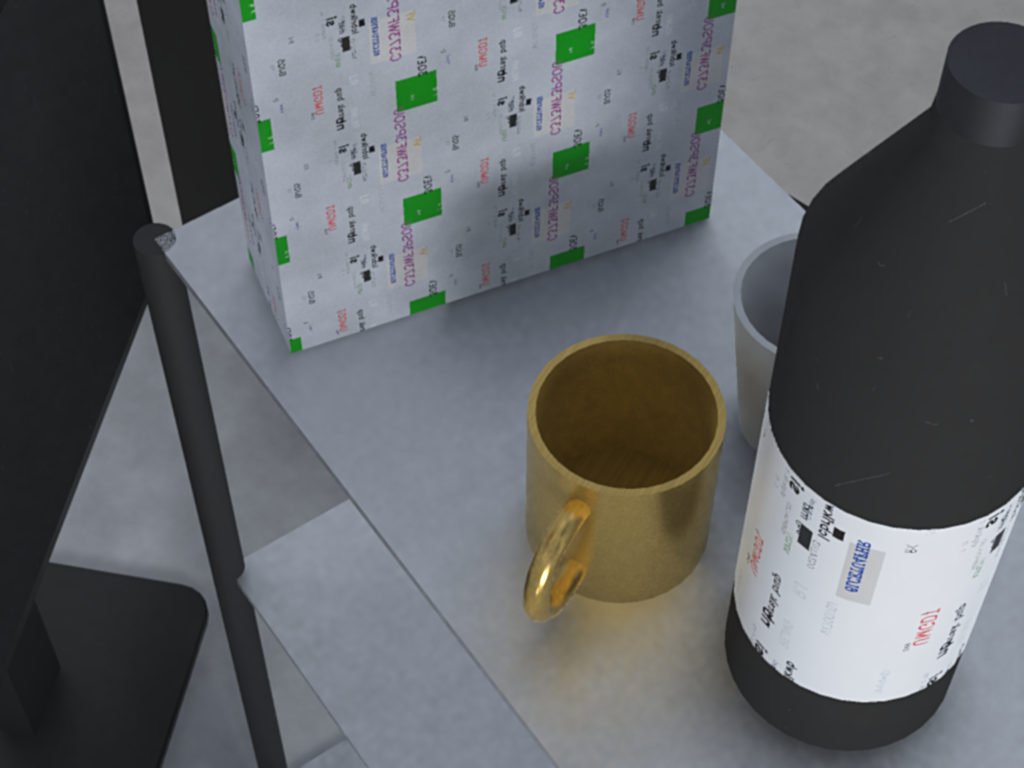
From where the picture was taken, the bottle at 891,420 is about 0.558 m away.
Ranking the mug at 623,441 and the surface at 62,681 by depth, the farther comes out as the surface at 62,681.
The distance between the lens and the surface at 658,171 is 0.837 m.
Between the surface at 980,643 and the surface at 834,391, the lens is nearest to the surface at 834,391.
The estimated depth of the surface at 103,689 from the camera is 1.367 m.
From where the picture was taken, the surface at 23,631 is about 1.288 m away.
